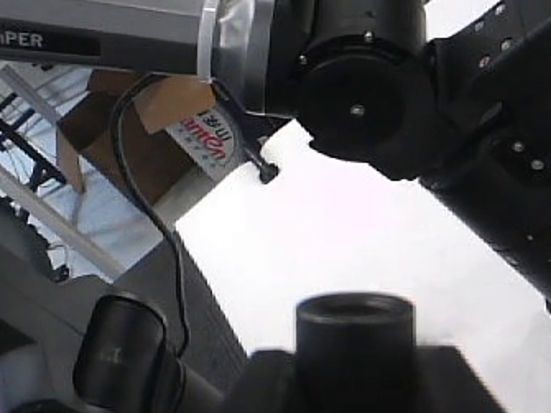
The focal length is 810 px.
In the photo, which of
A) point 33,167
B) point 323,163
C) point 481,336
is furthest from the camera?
point 33,167

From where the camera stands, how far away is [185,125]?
2228mm

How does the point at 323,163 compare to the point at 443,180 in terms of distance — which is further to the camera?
the point at 323,163

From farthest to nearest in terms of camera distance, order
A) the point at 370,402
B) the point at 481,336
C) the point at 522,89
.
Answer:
the point at 481,336 > the point at 522,89 > the point at 370,402

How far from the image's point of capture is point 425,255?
615 millimetres

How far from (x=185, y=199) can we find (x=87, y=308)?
1.94 m

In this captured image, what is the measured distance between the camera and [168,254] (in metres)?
0.84

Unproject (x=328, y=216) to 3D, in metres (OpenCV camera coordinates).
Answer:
(0.047, 0.009, 0.720)

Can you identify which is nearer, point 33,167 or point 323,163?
point 323,163

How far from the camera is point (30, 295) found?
1.621 ft

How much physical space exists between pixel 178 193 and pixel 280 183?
1.73 meters

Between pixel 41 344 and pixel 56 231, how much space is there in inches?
66.24

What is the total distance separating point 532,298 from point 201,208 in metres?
0.41

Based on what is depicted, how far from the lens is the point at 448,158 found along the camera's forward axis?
34.4cm

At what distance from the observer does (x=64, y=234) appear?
2.13m

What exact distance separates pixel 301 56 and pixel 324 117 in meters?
0.03

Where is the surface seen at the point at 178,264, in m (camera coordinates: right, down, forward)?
(-0.093, 0.055, 0.794)

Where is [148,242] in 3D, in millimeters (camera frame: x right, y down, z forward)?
(-368, 105, 2416)

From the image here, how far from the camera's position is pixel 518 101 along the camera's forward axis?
31.5 centimetres

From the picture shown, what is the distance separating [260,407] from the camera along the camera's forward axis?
0.10m

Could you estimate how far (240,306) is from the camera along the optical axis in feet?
2.33

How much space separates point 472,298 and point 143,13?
32.3 centimetres

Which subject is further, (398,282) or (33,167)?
(33,167)
